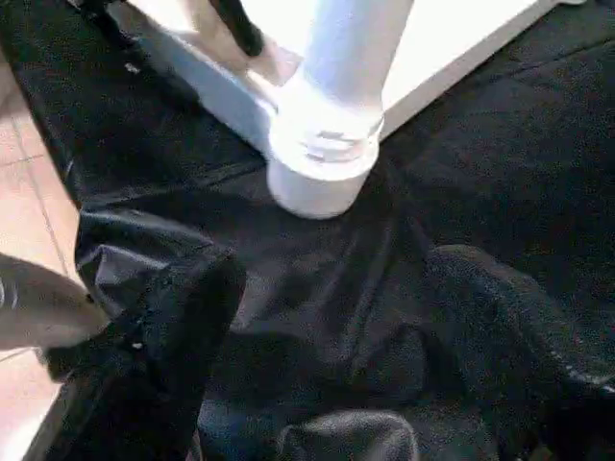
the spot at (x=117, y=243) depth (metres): 0.199
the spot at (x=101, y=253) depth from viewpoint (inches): 7.8
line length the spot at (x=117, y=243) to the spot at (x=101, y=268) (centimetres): 1.5
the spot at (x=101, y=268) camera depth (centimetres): 19.5
